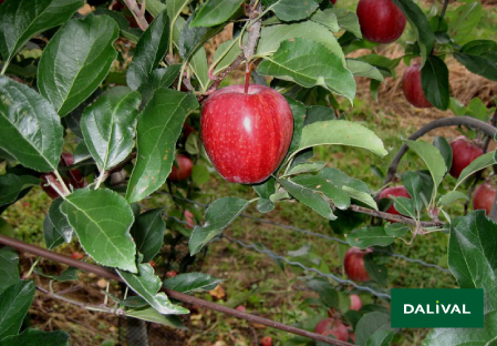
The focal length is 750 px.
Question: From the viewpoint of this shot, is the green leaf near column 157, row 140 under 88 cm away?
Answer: Yes

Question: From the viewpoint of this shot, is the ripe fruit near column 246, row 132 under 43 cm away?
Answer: No

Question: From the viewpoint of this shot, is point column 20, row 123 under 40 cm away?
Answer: No

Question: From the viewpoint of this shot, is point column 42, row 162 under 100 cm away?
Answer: Yes

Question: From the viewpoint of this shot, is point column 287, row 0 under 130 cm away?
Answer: Yes

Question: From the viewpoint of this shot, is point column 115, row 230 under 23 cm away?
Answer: No

